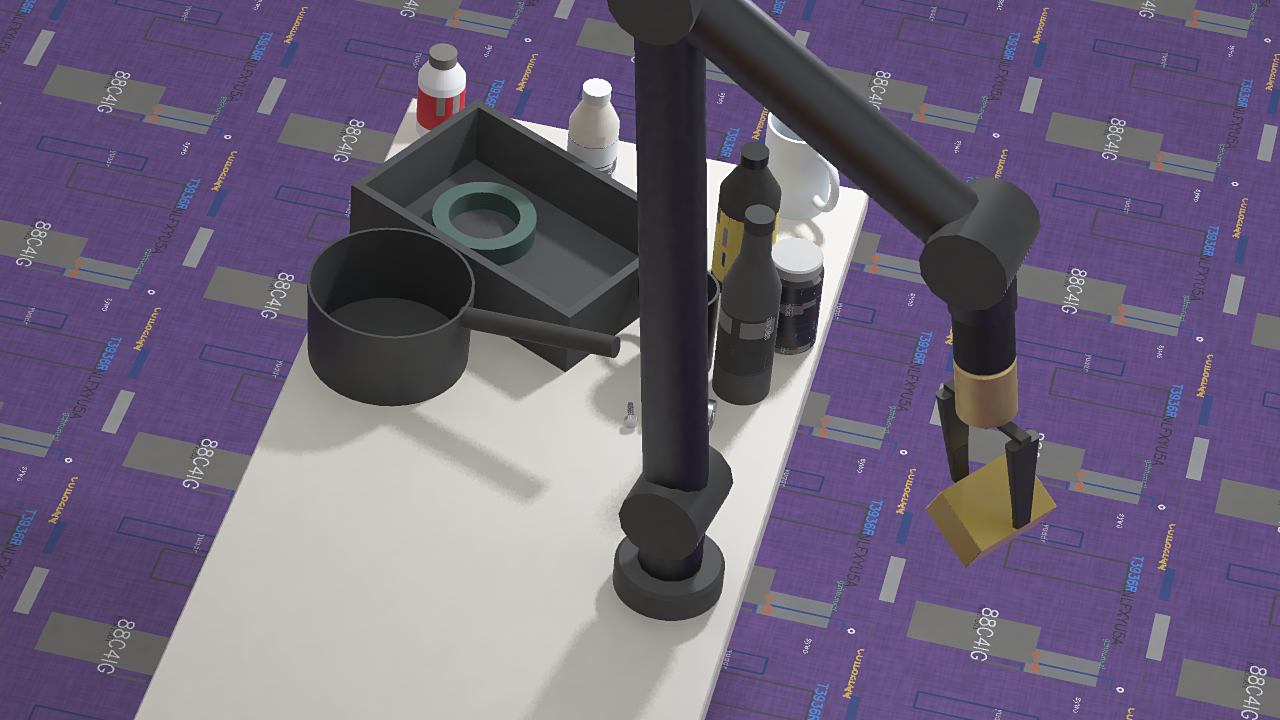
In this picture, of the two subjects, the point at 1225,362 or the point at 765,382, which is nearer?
the point at 765,382

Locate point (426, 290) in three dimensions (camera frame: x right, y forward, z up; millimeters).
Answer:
(-221, 4805, 72)

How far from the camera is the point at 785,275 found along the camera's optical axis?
15.518 feet

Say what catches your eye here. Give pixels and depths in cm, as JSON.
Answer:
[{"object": "box", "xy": [983, 512], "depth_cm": 427.7}, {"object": "pot", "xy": [407, 318], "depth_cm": 480.0}]

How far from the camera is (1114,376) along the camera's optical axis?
5770 mm

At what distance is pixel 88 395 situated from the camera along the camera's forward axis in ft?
18.429

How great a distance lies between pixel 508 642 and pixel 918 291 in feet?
4.981

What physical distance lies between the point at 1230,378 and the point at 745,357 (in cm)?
125.4

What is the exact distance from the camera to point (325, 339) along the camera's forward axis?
15.357ft

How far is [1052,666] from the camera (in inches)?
212.11

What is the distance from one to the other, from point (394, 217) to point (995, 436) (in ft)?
3.681

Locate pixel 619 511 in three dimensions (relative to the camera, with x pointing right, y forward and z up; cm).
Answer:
(-2.0, 444.1, -14.5)

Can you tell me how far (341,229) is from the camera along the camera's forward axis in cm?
587.7

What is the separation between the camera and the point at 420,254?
15.676 feet

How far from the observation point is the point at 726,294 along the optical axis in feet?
15.294

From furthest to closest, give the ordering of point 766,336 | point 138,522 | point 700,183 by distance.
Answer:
point 138,522 > point 766,336 > point 700,183

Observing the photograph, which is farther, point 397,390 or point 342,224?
point 342,224

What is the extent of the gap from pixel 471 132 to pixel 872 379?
939mm
